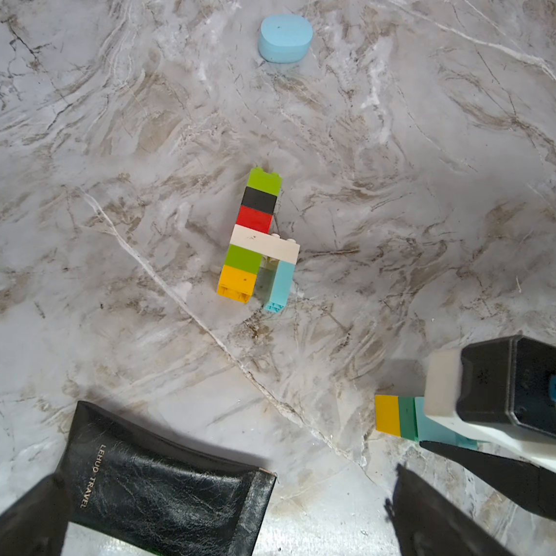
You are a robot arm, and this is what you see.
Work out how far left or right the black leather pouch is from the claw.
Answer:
To be in line with the black leather pouch, the fingertips should slide 4.7 cm to the left.
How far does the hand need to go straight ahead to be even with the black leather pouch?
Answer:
Depth-wise, along the approach, the black leather pouch lies in front of the fingers by 10.9 cm.
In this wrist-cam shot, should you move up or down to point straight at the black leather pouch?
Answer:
Going by the hand-eye camera, the hand must shift toward the black leather pouch down.
